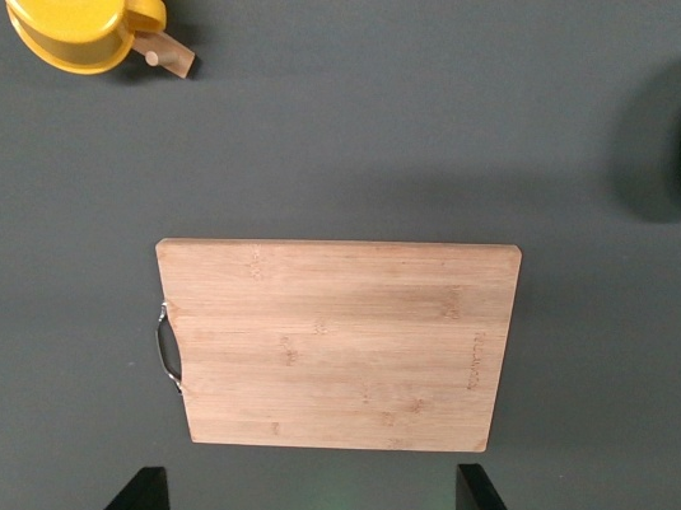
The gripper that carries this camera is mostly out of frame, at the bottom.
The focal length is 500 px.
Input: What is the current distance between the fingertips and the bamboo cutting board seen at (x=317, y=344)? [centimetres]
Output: 32.6 cm
